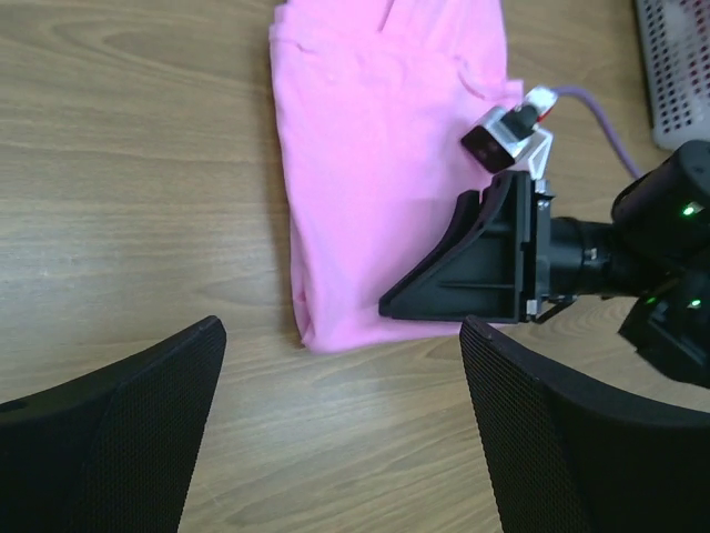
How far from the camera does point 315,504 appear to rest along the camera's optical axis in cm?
28.2

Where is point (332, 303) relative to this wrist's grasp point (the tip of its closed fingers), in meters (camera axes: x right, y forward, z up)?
(-0.010, 0.127, -0.001)

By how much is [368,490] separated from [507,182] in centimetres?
23.0

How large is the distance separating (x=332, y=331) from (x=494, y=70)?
27.6 centimetres

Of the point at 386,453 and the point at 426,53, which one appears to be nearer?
the point at 386,453

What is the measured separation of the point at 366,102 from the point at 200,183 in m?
0.14

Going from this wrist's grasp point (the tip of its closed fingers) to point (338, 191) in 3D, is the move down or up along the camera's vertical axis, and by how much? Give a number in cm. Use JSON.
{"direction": "up", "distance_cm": 7.2}

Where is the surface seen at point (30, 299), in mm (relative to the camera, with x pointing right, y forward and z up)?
(-163, 214, -14)

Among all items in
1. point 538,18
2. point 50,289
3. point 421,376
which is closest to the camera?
point 50,289

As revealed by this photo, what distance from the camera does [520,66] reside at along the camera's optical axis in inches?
17.07

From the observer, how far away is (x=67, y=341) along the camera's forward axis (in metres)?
0.22

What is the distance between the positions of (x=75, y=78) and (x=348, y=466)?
28.7 cm

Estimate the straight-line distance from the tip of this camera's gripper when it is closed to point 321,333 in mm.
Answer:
124

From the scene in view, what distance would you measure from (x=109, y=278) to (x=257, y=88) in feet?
0.50

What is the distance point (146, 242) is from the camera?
0.24 meters

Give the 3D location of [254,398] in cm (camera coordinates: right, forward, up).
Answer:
(-6.4, 26.8, -7.8)

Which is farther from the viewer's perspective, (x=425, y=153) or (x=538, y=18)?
(x=538, y=18)

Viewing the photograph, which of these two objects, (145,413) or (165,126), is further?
(165,126)

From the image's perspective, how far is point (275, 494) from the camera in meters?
0.27

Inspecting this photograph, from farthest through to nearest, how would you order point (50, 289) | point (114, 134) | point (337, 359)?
point (337, 359)
point (114, 134)
point (50, 289)

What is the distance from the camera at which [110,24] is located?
24.4cm

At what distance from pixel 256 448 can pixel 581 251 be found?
9.83 inches

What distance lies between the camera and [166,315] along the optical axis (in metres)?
0.25

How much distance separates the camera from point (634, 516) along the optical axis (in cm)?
6.1

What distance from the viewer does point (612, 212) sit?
303 millimetres

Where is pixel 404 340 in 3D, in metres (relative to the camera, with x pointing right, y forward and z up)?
(0.034, 0.316, -0.050)

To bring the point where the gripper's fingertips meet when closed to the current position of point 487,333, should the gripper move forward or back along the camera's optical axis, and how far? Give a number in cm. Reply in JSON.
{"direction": "back", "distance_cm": 2.4}
